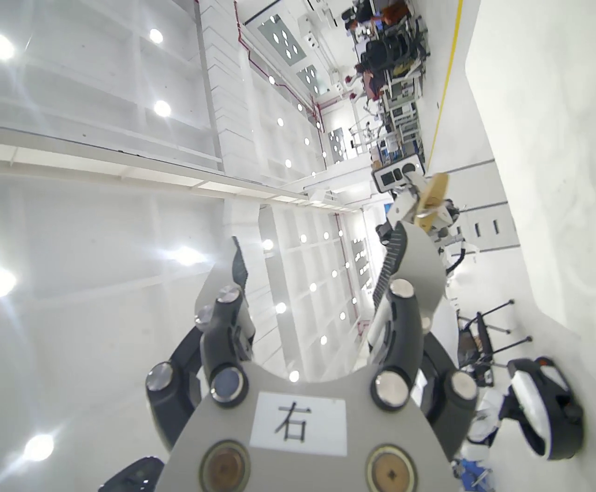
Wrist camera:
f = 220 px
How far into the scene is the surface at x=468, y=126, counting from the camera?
2516 millimeters
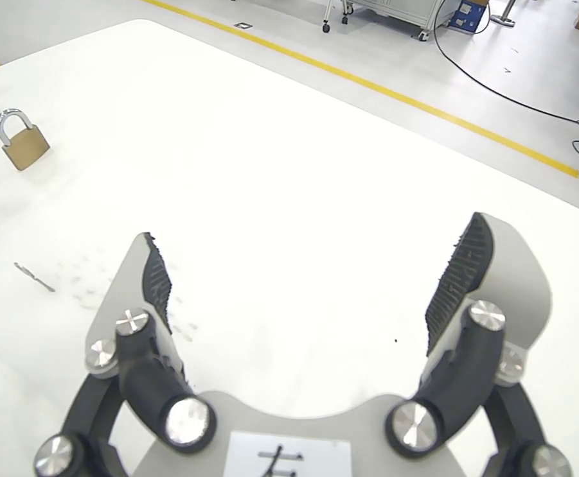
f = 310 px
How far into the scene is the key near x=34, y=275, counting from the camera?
264 millimeters
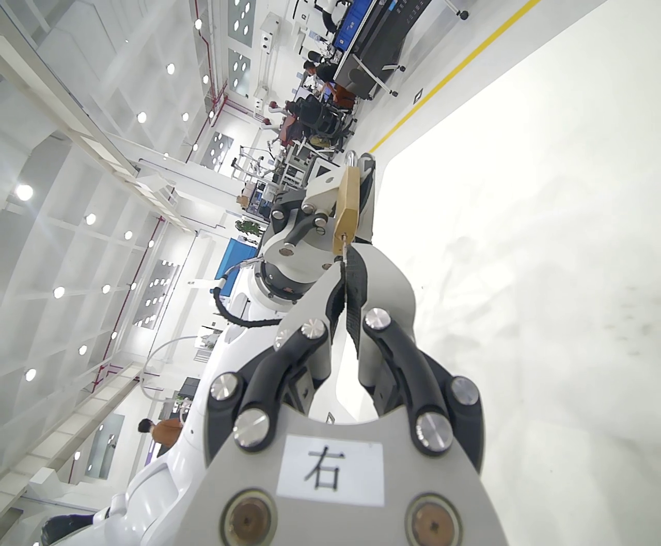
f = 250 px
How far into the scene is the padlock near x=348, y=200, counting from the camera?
137 millimeters
